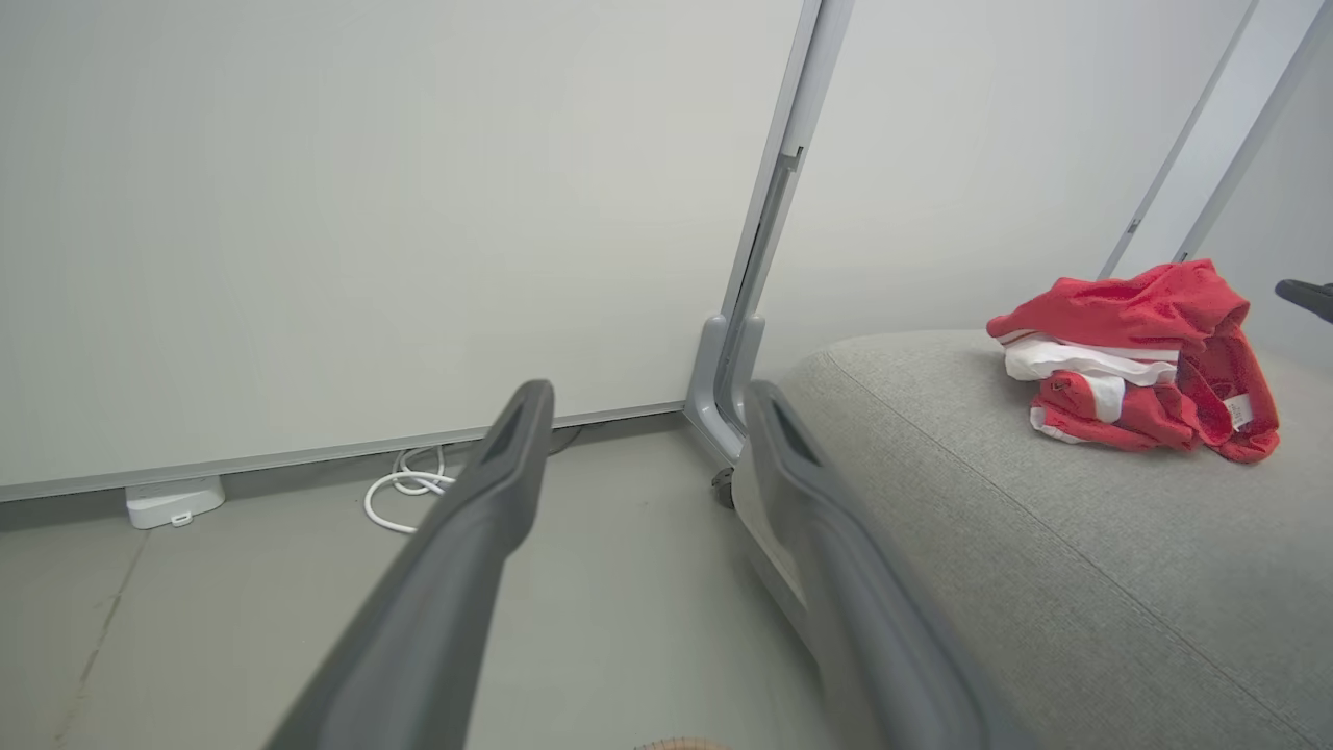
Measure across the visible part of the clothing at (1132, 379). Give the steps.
Physical size ≈ 13.4 cm
Edges: (1119, 281), (1142, 449)
Size in the image = sqrt((1142 - 1119)^2 + (449 - 281)^2) = 170 px
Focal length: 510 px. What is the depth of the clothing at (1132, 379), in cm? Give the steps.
Distance from the camera = focal length * physical size / size in the image = 510 * 13.4 / 170 = 40.2 cm
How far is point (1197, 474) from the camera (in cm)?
36.6
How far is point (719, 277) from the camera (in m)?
0.77
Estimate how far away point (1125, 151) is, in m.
1.04
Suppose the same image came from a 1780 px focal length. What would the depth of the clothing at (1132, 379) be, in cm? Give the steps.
Distance from the camera = focal length * physical size / size in the image = 1780 * 13.4 / 170 = 140.3 cm
